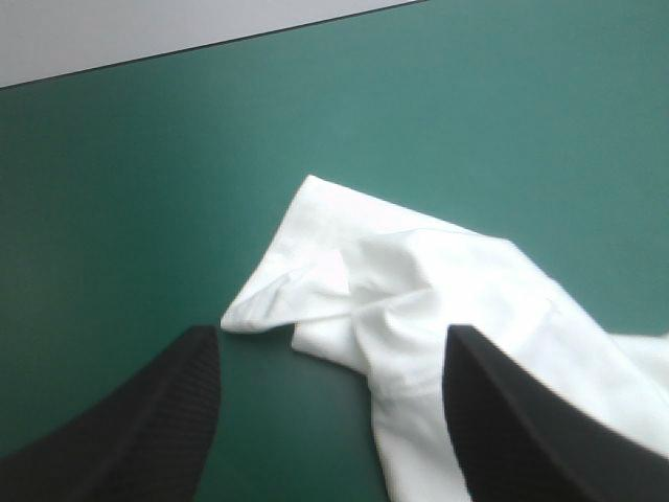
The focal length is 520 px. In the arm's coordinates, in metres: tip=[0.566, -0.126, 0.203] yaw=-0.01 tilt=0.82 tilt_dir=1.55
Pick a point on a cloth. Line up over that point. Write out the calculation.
Cloth: pixel (372, 276)
Spot straight below the gripper: (332, 419)
Gap right in the image ≈ 0.020 m
Gap up in the image ≈ 0.061 m
Image right, in the arm's axes = (cos(yaw), sin(yaw)) = (cos(-0.01), sin(-0.01)) = (1.000, -0.010)
Image up, in the arm's axes = (-sin(yaw), cos(yaw)) = (0.010, 1.000)
Move = gap right × image right + gap up × image up = 0.020 × (1.000, -0.010) + 0.061 × (0.010, 1.000) = (0.021, 0.061) m
Goal = tip + move = (0.566, -0.126) + (0.021, 0.061) = (0.587, -0.065) m
Length of the move = √(0.021² + 0.061²) = 0.065 m
Lined up before the move (within 0.02 m)? 0.065 ≥ 0.02, so no
